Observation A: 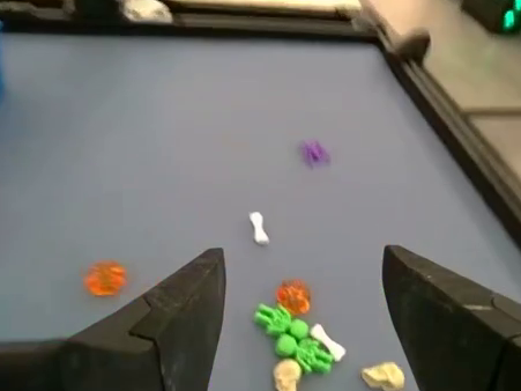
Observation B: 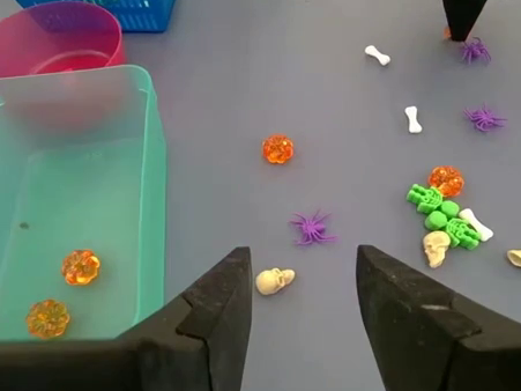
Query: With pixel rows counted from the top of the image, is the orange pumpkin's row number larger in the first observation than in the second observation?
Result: yes
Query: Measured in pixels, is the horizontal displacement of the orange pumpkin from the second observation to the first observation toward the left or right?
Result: left
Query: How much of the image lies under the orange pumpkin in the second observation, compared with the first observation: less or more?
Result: more
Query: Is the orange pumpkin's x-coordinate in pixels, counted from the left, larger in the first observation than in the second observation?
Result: no
